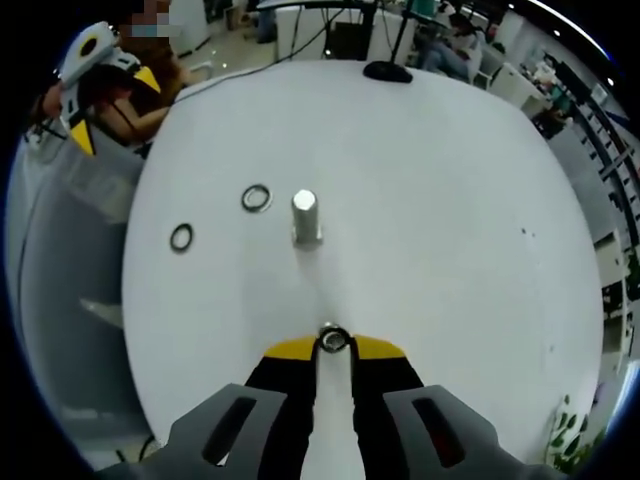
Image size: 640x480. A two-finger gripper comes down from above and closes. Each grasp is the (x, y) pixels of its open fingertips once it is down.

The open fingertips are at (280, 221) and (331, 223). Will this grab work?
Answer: Yes

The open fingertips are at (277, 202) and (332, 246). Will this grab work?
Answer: Yes

